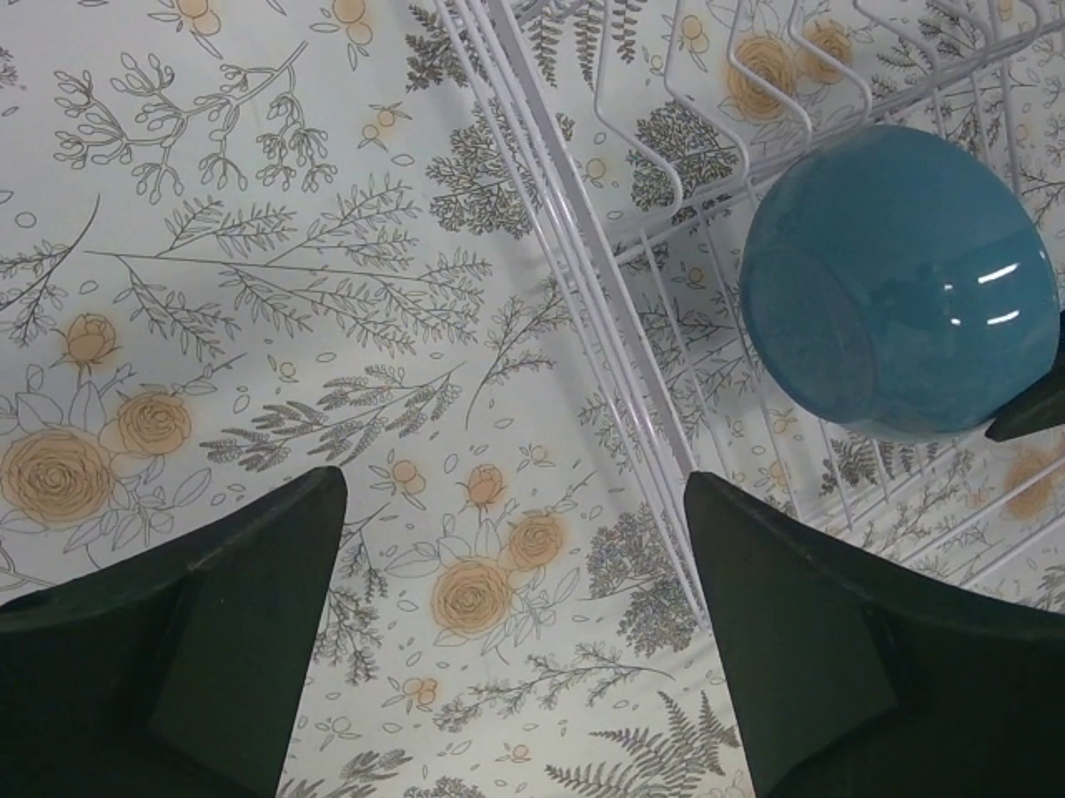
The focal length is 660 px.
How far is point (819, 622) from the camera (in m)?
0.09
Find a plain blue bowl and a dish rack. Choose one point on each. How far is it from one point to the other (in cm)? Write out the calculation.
Plain blue bowl: at (901, 286), depth ~ 19.0 cm
Dish rack: at (589, 250), depth ~ 30.3 cm
Gap in the image plane ~ 8.8 cm
Depth gap = 30.3 - 19.0 = 11.3 cm
Total distance = sqrt(gap in the image plane**2 + depth gap**2) = sqrt(8.8**2 + 11.3**2) = 14.3 cm
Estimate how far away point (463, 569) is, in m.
0.31
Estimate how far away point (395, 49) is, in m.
0.27
